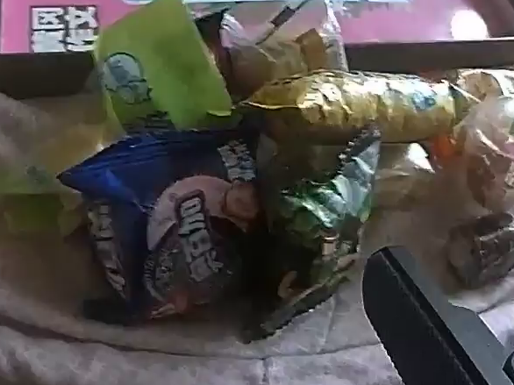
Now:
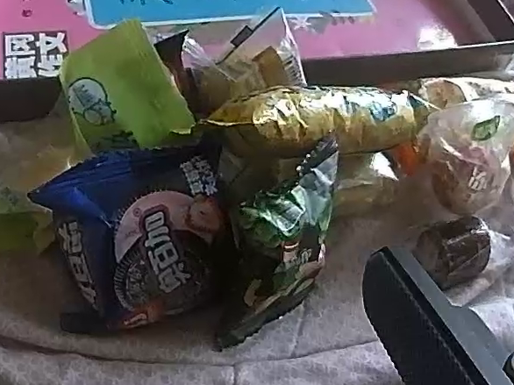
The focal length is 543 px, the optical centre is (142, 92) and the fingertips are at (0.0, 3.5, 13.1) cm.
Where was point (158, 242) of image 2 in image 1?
[193, 229]
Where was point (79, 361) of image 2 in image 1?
[103, 351]
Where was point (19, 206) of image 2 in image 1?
[46, 187]
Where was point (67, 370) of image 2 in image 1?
[90, 361]
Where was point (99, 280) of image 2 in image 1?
[128, 267]
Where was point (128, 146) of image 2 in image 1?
[163, 126]
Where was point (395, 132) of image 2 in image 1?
[435, 123]
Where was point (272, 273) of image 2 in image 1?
[309, 265]
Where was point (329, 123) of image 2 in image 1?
[372, 110]
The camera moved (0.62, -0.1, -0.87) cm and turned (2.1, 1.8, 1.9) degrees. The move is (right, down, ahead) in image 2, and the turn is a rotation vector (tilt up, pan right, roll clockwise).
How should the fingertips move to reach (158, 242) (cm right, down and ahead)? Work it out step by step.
Match in image 1: (193, 229)
Lens distortion: small
Corrected for the turn = (193, 229) rotated by (-2.1, -1.8, -1.9) degrees = (181, 248)
Shift in x = 181 - 158 = 23 px
Pixels from centre = 181 - 142 = 39 px
Depth = (focal length * move right - pixels from centre * move ahead) / shift = (543 * 0.62 - 39 * (-0.87)) / 23 = (336.66 - (-33.93)) / 23 = 370.59 / 23 = 16.1 cm
Right of the camera ~ 0.5 cm
Down from the camera ~ 4.6 cm
Offset = (right, down, depth) - fingertips = (0.5, 4.6, 16.1) - (0.0, 3.5, 13.1) = (0.5, 1.1, 3.0) cm
If I closed now, would that point be between the fingertips? no
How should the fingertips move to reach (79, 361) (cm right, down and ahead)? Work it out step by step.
Match in image 1: (103, 351)
Lens distortion: too large to triangulate
Estimated depth ~ 15.8 cm
Right of the camera ~ -2.0 cm
Down from the camera ~ 8.6 cm
Offset = (right, down, depth) - fingertips = (-2.0, 8.6, 15.8) - (0.0, 3.5, 13.1) = (-2.0, 5.1, 2.7) cm
If I closed now, would that point be between the fingertips? no
